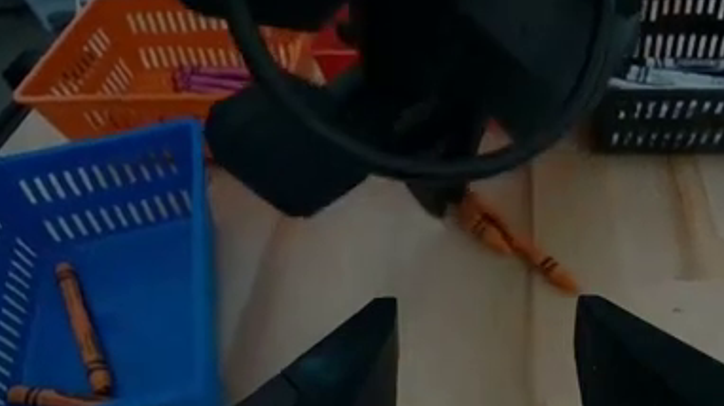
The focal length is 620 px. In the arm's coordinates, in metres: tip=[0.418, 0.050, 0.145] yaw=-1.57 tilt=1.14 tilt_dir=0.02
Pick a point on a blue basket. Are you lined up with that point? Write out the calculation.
Blue basket: at (67, 310)
Spot straight below the gripper: below the image
Gap right in the image ≈ -0.190 m
Gap up in the image ≈ 0.109 m
Image right, in the arm's axes = (cos(yaw), sin(yaw)) = (cos(-1.57), sin(-1.57)) = (0.001, -1.000)
Image up, in the arm's axes = (-sin(yaw), cos(yaw)) = (1.000, 0.001)
Move = gap right × image right + gap up × image up = -0.190 × (0.001, -1.000) + 0.109 × (1.000, 0.001) = (0.109, 0.190) m
Goal = tip + move = (0.418, 0.050) + (0.109, 0.190) = (0.527, 0.240) m
Distance to move = √(0.109² + 0.190²) = 0.219 m
Lined up (within 0.02 m)? 0.219 ≥ 0.02, so no
